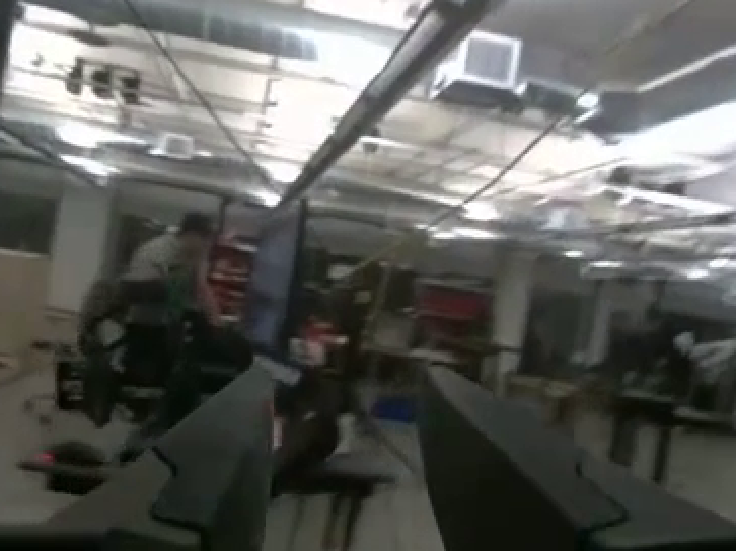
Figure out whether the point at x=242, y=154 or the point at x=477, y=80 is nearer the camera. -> point at x=477, y=80
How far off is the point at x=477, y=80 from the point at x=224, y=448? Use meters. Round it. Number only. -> 4.1
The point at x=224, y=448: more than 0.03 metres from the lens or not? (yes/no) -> Yes.
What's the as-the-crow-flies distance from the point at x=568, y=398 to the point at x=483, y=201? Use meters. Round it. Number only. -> 1.6
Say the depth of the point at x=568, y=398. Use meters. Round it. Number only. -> 5.1
